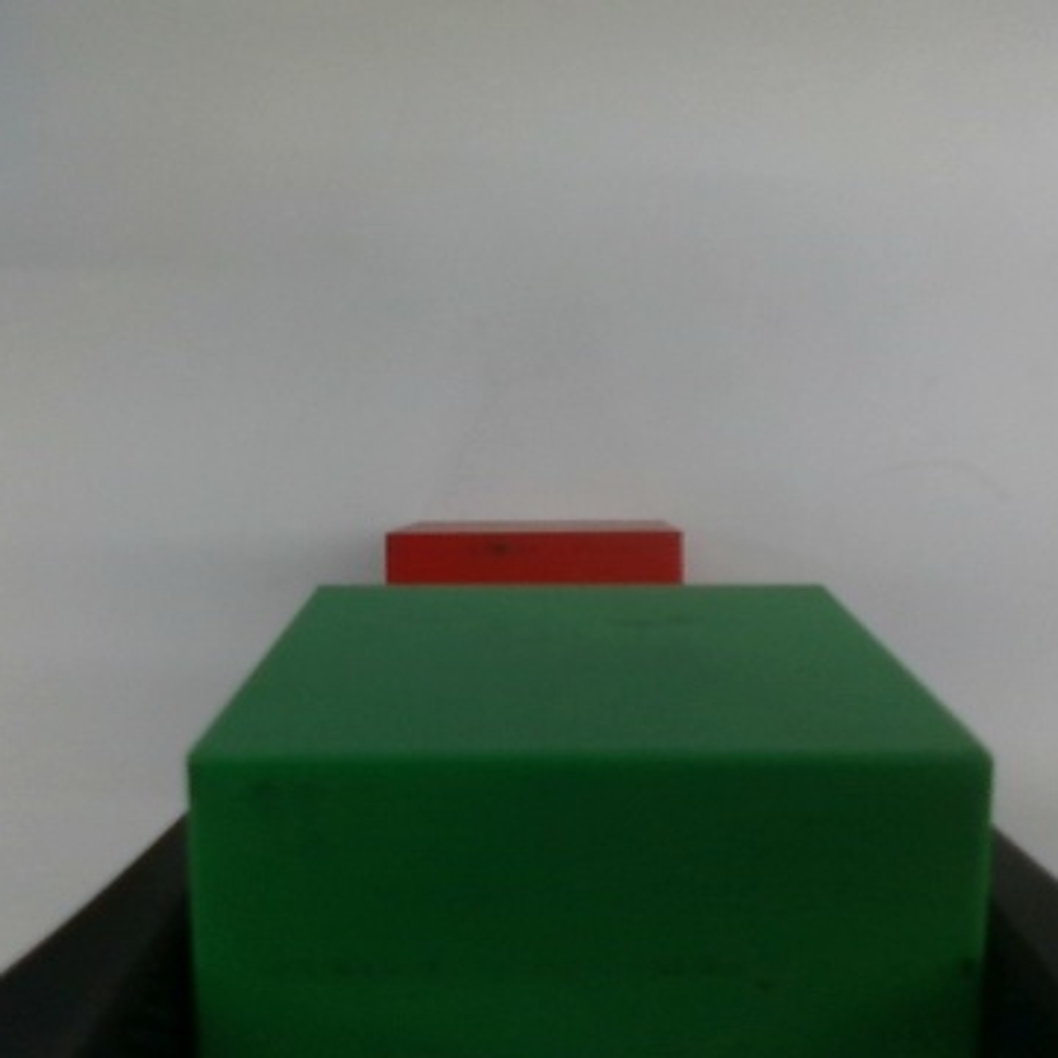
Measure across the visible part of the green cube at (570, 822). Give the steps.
Actual size ≈ 5.2 cm
Edge pixels: (192, 822), (988, 822)
Size in pixels = 988 - 192 = 796 px
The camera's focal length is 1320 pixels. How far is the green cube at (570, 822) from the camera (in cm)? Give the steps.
Distance from the camera = focal length × actual size / size in pixels = 1320 × 5.2 / 796 = 8.6 cm
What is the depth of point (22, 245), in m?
0.25
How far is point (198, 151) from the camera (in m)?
0.25
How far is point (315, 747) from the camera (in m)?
0.09
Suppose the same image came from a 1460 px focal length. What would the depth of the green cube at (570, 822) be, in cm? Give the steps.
Distance from the camera = focal length × actual size / size in pixels = 1460 × 5.2 / 796 = 9.5 cm
